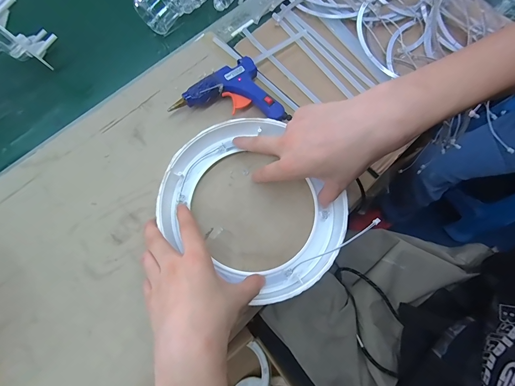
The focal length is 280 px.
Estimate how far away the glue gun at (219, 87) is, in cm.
38.6
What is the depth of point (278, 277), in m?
0.319
